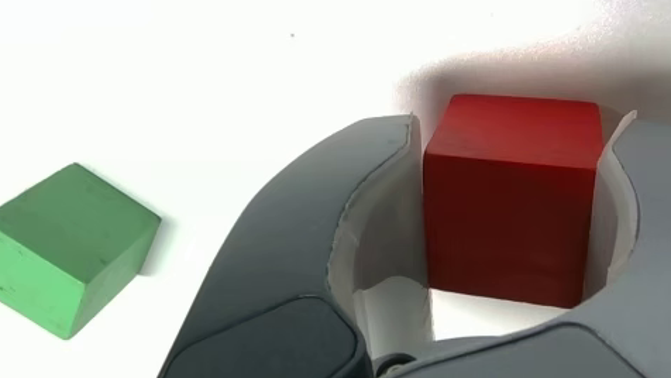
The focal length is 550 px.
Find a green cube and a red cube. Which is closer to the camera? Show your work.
Green cube: at (69, 241), depth ≈ 18.9 cm
Red cube: at (511, 162), depth ≈ 11.2 cm
Compare the depths: 11.2 < 18.9
Closer: red cube
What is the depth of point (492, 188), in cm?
11.5
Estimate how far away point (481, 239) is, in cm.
12.0
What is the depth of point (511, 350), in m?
0.062
